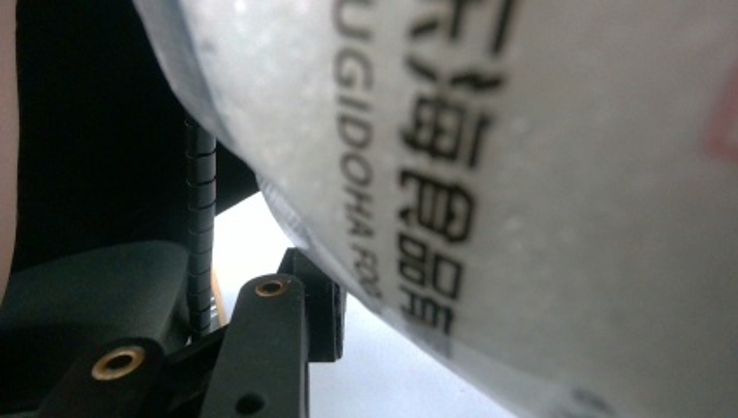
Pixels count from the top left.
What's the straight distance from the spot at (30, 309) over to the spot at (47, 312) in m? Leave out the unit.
0.01
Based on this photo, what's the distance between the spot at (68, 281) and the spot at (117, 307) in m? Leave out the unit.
0.04
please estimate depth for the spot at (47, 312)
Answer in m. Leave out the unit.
0.17
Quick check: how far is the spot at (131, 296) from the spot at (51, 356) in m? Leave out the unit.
0.04
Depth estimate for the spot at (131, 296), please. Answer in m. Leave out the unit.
0.18
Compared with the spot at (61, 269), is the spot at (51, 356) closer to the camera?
yes
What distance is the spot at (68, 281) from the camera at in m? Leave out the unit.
0.19
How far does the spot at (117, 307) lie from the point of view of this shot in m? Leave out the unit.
0.18
